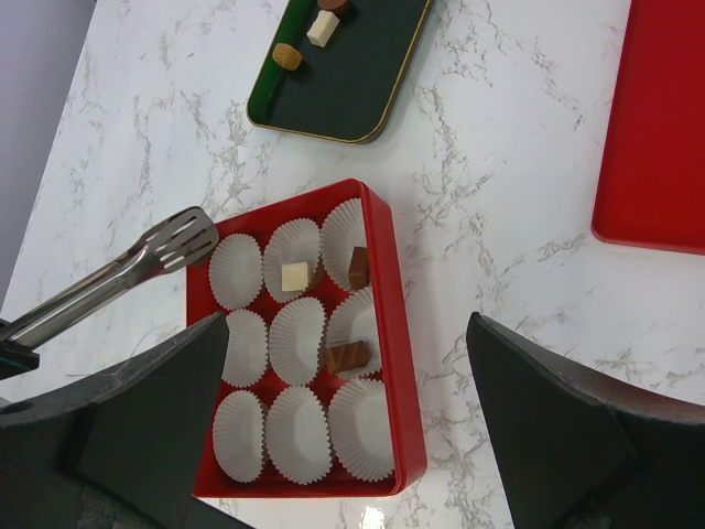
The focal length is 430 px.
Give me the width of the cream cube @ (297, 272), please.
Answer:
Maybe 3.0 centimetres.
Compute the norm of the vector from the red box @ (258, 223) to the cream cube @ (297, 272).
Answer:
Close to 6.4 centimetres.
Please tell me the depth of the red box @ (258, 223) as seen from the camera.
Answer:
It's 42.9 centimetres away.
